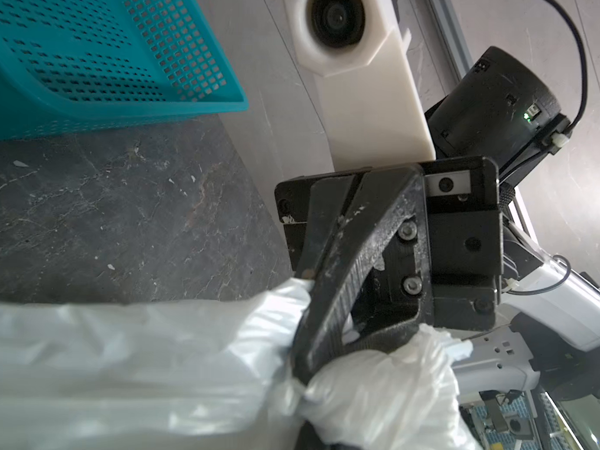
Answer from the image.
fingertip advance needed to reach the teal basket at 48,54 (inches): 11.4
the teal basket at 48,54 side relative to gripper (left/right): left
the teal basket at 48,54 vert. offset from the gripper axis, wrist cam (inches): up by 3.9
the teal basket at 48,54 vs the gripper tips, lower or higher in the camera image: higher
